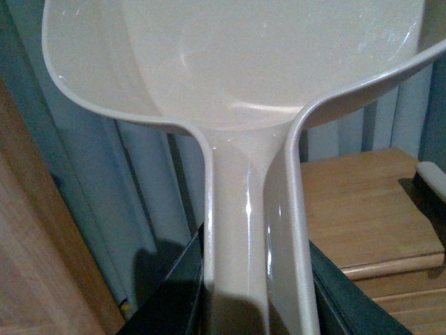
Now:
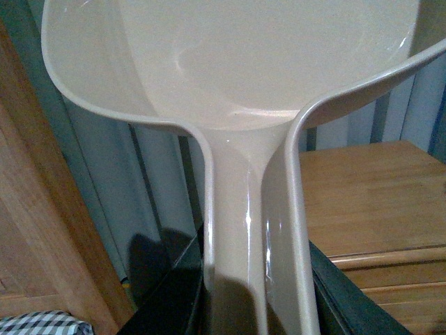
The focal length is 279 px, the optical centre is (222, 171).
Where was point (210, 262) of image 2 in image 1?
moved
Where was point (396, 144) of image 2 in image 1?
[387, 151]
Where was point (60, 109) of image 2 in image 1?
[53, 133]
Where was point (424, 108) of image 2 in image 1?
[411, 115]
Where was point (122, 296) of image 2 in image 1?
[120, 320]
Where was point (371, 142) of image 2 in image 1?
[362, 150]
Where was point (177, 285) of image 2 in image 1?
on the gripper
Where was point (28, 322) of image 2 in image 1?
out of view
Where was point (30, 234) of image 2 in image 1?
[24, 265]
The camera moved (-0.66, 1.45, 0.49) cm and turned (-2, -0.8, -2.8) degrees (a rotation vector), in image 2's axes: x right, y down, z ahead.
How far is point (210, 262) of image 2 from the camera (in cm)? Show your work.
Same point in image 1: it moved, so can't triangulate
Estimated depth ≈ 7.4 cm
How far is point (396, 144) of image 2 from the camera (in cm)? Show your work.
Same point in image 1: (387, 151)
Lens distortion: small
With the camera's turn undone = (387, 151) rotated by (2, 0.8, 2.8) degrees = (394, 149)
Parallax in y = 149 − 144 = 5 px, too small to triangulate
Estimated depth ≈ 78.2 cm
